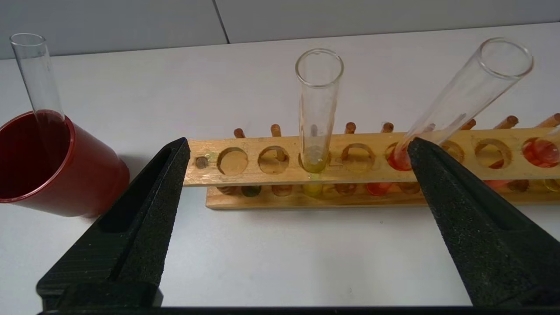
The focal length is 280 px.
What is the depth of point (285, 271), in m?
0.258
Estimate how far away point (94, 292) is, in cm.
6.1
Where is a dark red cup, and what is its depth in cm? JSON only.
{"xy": [76, 189], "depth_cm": 23.9}
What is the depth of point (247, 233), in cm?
27.5
